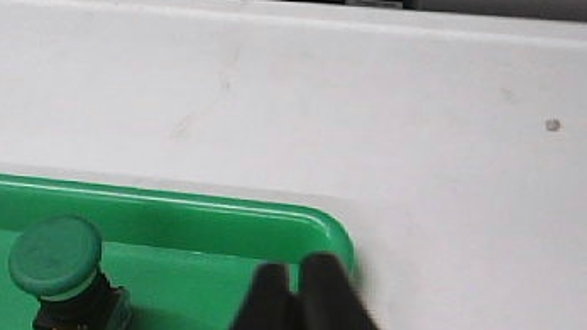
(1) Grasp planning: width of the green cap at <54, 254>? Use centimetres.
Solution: 3.8
